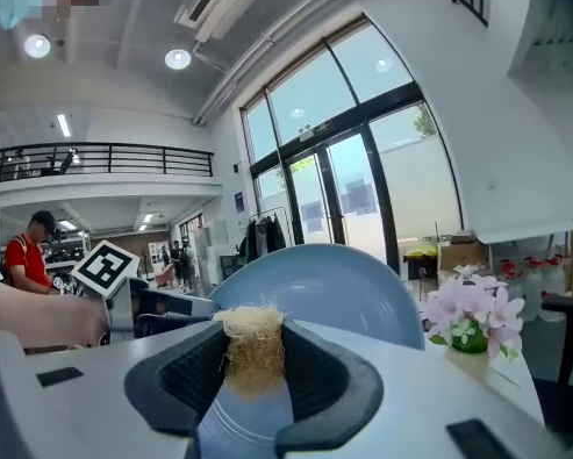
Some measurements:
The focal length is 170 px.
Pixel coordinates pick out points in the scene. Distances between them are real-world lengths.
[INFO] distance between the spot at 233,77 and the spot at 310,170: 2.9 m
[INFO] camera-to-spot at 350,104 distance: 2.5 m
[INFO] the spot at 233,77 depth from viewpoint: 3.1 m
[INFO] further back: the spot at 276,176 or the spot at 310,170: The spot at 276,176
[INFO] the spot at 301,183 → the spot at 350,104 length: 1.6 m
